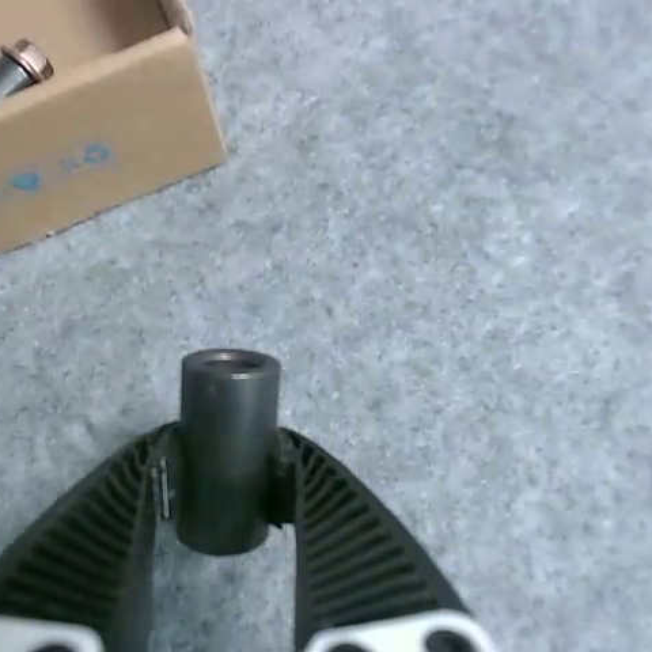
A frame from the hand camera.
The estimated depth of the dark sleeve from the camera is 10.7 centimetres.
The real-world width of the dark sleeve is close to 1.7 centimetres.
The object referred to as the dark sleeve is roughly 3.8 centimetres long.
